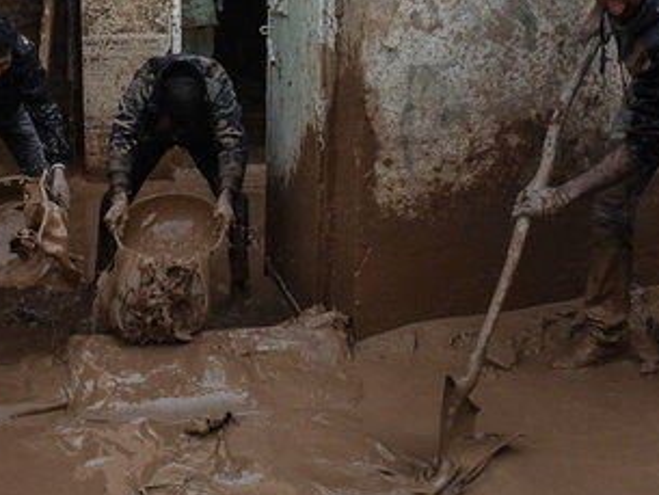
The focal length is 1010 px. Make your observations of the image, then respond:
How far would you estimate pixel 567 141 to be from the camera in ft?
13.5

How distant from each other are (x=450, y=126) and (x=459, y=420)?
124 cm

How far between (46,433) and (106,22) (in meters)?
4.55

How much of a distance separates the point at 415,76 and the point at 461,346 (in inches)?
43.1

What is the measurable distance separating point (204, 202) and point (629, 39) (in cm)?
186

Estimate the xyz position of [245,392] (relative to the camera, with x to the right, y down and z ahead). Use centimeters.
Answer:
(-31, 53, 375)

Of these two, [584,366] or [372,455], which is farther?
[584,366]

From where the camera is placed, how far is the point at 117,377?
3.69 meters

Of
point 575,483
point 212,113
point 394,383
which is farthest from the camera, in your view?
point 212,113

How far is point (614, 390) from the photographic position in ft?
12.7

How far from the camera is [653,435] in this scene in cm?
355

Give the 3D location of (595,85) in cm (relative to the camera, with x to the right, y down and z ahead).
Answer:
(105, -65, 409)

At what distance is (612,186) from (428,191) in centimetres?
71

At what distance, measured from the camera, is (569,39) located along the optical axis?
401 centimetres

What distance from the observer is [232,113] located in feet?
15.3

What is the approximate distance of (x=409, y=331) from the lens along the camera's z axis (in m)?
4.16

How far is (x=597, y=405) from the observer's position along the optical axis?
3.77m

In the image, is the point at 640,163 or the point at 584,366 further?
the point at 584,366

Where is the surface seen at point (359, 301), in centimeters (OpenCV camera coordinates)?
(12, 21, 406)

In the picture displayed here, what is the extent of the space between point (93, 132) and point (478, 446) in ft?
16.3

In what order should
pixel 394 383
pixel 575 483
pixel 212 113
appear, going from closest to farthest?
pixel 575 483, pixel 394 383, pixel 212 113

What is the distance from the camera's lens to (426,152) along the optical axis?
3961mm

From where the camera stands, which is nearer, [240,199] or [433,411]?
[433,411]
